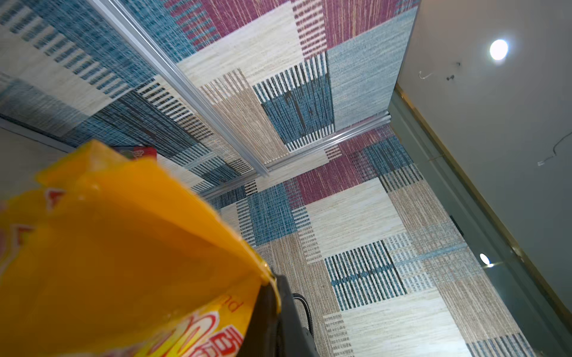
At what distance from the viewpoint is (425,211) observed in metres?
0.673

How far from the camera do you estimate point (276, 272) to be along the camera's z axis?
788 millimetres

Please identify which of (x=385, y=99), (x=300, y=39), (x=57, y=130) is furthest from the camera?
(x=385, y=99)

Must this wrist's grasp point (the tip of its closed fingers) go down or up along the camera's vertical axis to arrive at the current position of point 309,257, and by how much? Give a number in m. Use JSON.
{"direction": "down", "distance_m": 0.254}

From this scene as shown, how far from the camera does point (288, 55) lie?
0.500 meters

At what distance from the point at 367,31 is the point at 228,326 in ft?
2.019

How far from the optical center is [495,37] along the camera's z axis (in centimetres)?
137.9

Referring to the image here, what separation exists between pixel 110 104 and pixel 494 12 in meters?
2.218

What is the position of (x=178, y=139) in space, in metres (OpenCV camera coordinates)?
(-0.322, -0.105, 0.673)

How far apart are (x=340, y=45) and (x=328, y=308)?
0.763 metres

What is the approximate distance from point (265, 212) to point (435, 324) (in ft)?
2.114

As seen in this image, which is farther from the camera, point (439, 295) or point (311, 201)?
point (311, 201)

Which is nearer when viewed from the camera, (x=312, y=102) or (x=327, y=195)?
(x=312, y=102)

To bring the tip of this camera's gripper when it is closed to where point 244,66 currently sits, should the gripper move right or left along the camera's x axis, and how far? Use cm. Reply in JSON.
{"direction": "left", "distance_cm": 7.6}

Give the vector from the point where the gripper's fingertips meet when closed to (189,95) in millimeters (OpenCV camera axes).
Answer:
(-204, -224, 384)

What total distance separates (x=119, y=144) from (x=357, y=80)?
0.759m

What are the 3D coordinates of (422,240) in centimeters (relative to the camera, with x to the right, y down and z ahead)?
(48.4, 20.7, 65.0)

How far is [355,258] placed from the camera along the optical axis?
2.315ft

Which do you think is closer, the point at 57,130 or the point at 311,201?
the point at 57,130

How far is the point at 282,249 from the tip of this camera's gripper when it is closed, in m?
0.754

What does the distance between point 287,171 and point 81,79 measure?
0.707m

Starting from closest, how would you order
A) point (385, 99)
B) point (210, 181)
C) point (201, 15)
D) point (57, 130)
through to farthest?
1. point (201, 15)
2. point (57, 130)
3. point (385, 99)
4. point (210, 181)

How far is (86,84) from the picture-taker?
45.2 cm

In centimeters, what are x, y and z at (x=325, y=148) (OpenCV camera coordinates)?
(22.5, -9.9, 88.7)

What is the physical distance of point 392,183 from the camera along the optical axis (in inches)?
29.20

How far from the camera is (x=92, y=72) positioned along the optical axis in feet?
1.429

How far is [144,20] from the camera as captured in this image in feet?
1.243
